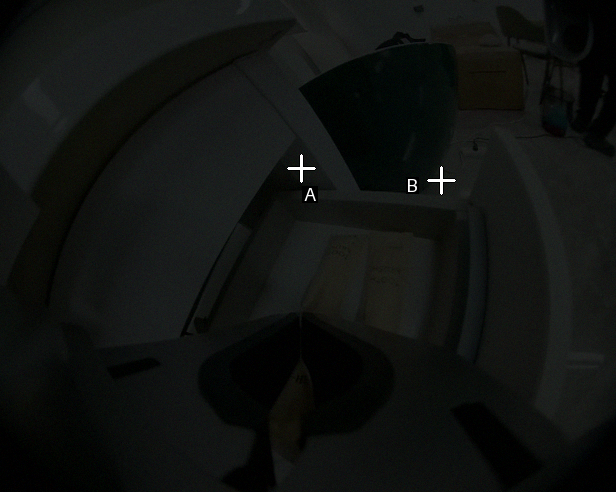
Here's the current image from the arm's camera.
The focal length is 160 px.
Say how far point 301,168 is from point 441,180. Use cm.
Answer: distance from point 301,168 to point 441,180 is roughly 87.5 centimetres
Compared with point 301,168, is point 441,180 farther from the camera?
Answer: yes
